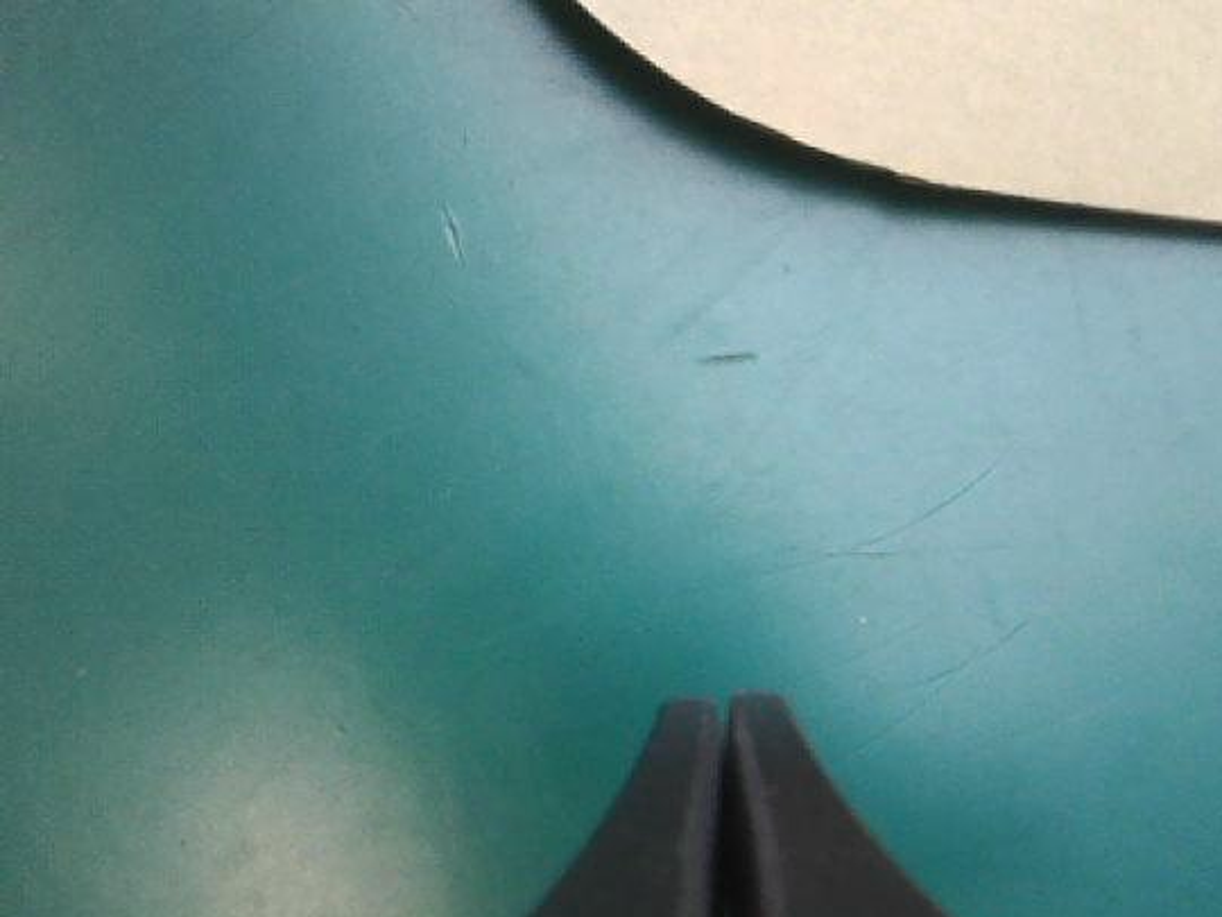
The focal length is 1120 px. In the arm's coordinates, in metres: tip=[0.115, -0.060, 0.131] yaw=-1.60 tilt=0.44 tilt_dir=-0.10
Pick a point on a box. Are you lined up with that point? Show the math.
Box: pixel (1019, 89)
Where the gripper would land: (713, 710)
Gap right in the image ≈ 0.055 m
Gap up in the image ≈ 0.104 m
Image right, in the arm's axes = (cos(yaw), sin(yaw)) = (cos(-1.60), sin(-1.60)) = (-0.029, -1.000)
Image up, in the arm's axes = (-sin(yaw), cos(yaw)) = (1.000, -0.029)
Move = gap right × image right + gap up × image up = 0.055 × (-0.029, -1.000) + 0.104 × (1.000, -0.029) = (0.102, -0.058) m
Target = tip + move = (0.115, -0.060) + (0.102, -0.058) = (0.217, -0.118) m
Distance to move = √(0.102² + (-0.058)²) = 0.117 m
Lined up (within 0.02 m)? 0.117 ≥ 0.02, so no
